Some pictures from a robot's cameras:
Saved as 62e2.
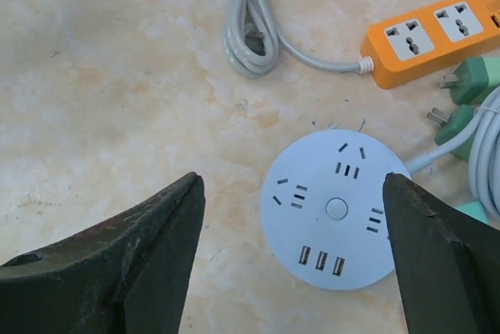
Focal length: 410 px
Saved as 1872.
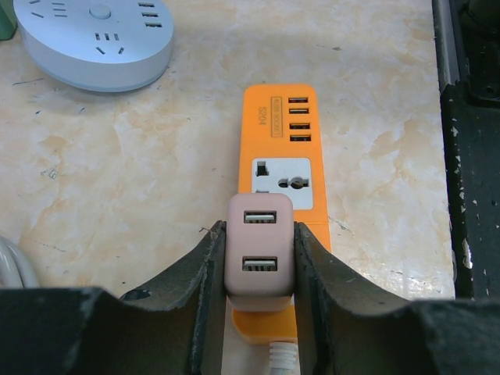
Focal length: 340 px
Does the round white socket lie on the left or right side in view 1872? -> left
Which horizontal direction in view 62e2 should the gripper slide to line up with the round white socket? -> right
